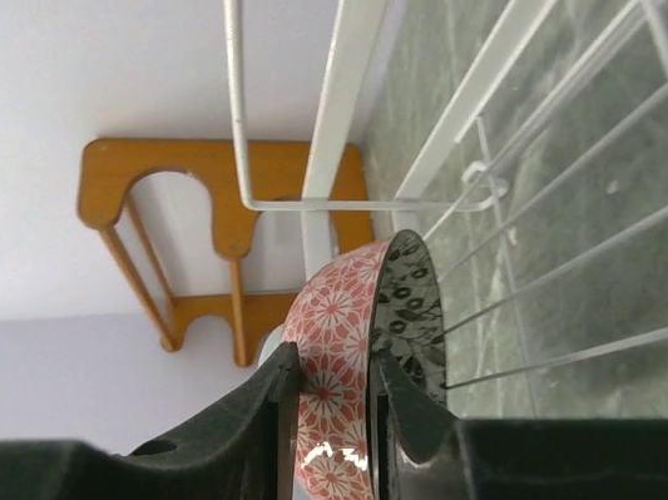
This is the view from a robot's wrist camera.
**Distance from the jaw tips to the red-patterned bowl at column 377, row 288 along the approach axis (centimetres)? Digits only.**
1.7

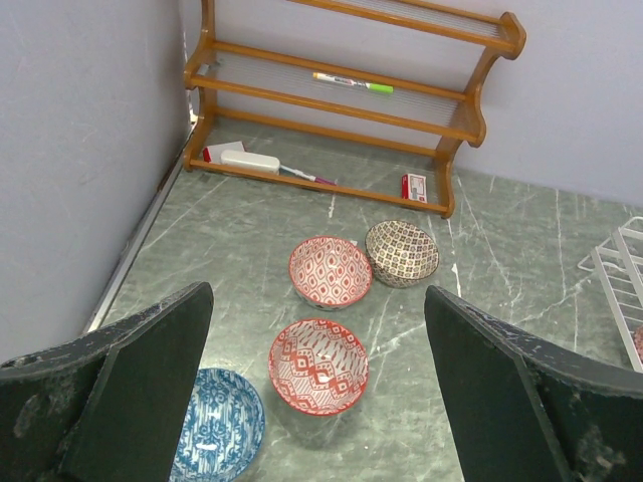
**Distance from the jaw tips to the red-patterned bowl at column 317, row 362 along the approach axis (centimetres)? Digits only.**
13.0

